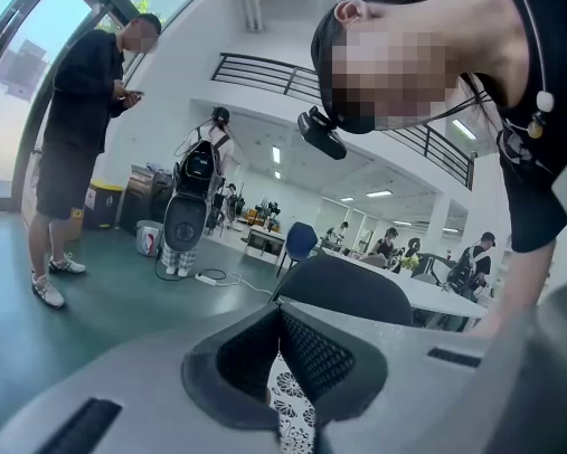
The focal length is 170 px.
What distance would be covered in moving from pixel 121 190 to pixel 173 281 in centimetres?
135.2

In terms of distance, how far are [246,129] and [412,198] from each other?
489.2 cm

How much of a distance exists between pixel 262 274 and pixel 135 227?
1765mm

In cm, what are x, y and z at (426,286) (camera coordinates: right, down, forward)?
(103.6, 43.7, 98.8)

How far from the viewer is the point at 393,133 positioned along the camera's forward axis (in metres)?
2.672

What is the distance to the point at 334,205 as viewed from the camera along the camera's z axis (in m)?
6.006

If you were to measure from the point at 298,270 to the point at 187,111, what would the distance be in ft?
11.232

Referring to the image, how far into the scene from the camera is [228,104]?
2.418 m

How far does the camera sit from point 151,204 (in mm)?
1666

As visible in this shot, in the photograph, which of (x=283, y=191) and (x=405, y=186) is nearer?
(x=405, y=186)

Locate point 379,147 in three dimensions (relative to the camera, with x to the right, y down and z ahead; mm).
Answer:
(1670, -1364, 2533)

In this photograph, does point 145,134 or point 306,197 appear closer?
point 145,134

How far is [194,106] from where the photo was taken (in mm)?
2515

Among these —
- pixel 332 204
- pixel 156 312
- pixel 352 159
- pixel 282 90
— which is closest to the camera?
pixel 156 312

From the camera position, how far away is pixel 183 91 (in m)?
2.097

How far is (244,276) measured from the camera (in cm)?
196.2

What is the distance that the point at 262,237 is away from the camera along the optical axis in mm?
2752

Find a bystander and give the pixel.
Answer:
(82, 140)
